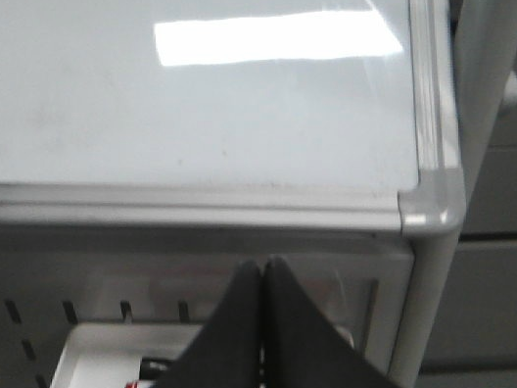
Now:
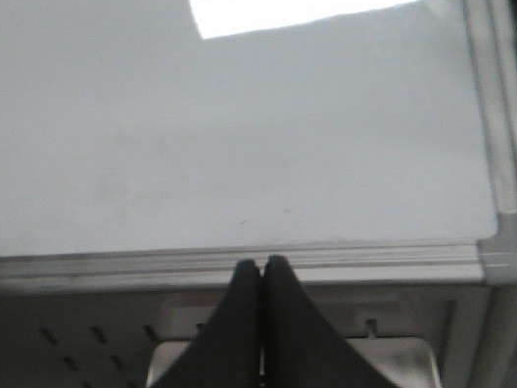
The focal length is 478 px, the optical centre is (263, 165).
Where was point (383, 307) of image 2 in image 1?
[312, 286]
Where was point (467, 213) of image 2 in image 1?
[392, 166]
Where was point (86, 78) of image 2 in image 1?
[37, 17]
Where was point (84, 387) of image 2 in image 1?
out of view
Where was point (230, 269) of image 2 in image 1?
[163, 206]
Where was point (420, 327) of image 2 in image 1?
[347, 313]
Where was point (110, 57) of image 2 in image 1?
[63, 0]
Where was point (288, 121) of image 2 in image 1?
[233, 75]
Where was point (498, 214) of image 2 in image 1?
[419, 168]
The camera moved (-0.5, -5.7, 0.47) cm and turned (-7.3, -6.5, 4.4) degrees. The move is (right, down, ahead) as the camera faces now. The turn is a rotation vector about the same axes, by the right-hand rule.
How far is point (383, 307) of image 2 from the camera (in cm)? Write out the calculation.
Match in image 1: (312, 286)
Lens distortion: small
Without the rotation = (312, 286) rotated by (7.3, 6.5, -4.4) degrees = (373, 218)
Shift in y = 218 - 307 = -89 px
Pixels from centre = 218 - 165 = 53 px
Depth = (focal length * move down - pixels from centre * move ahead) / shift = (478 * (-5.7) - 53 * 0.47) / (-89) = (-2724.6 - 24.91) / (-89) = -2749.51 / (-89) = 30.9 cm
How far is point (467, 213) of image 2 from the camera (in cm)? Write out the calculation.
Match in image 1: (392, 166)
Lens distortion: small
Without the rotation = (392, 166) rotated by (7.3, 6.5, -4.4) degrees = (451, 91)
Shift in y = 91 - 213 = -122 px
Pixels from centre = 91 - 165 = -74 px
Depth = (focal length * move down - pixels from centre * move ahead) / shift = (478 * (-5.7) - (-74) * 0.47) / (-122) = (-2724.6 - (-34.78)) / (-122) = -2689.82 / (-122) = 22.0 cm
